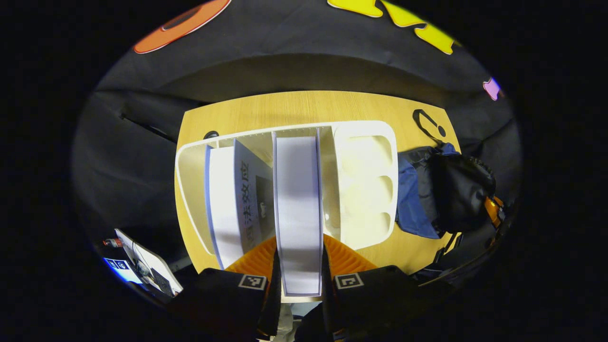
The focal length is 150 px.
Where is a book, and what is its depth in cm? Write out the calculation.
Pixel: (298, 209)
Edges: (274, 214), (322, 212)
Apparent span = √((322 − 274)² + (214 − 212)²) = 48 px
Actual span ≈ 3.7 cm
Distance = focal length × actual span / apparent span = 150 × 3.7 / 48 = 11.6 cm
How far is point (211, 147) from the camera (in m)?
0.123
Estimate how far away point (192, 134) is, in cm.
35.0
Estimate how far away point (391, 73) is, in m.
0.281
